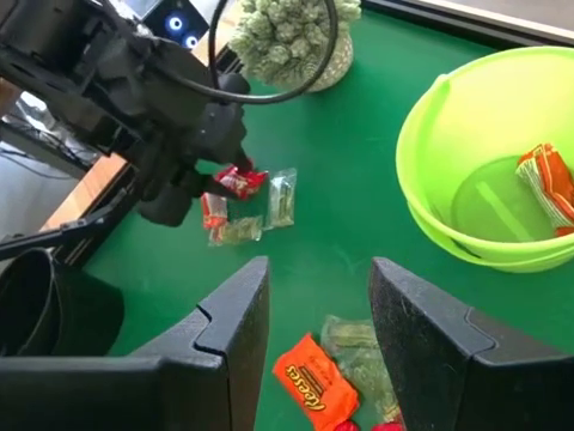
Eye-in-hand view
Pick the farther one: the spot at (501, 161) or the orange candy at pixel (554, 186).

the spot at (501, 161)

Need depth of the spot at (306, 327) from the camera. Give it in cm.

approx. 39.1 cm

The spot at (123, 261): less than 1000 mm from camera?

yes

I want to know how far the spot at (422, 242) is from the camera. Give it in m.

approx. 0.365 m

